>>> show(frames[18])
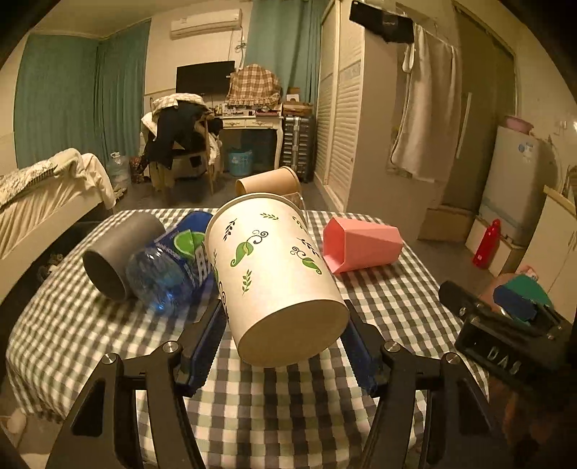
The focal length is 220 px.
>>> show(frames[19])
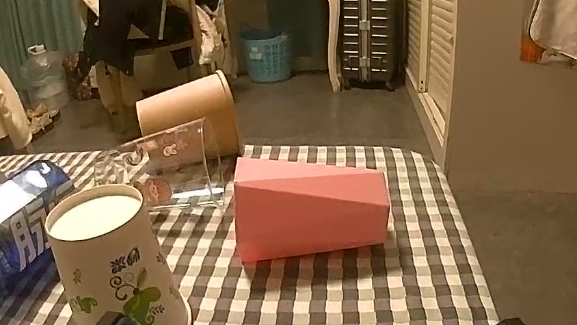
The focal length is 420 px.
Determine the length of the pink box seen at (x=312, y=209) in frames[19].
9.6 cm
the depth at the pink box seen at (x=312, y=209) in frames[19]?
25.8 cm
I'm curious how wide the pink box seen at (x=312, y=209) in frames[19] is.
5.9 cm
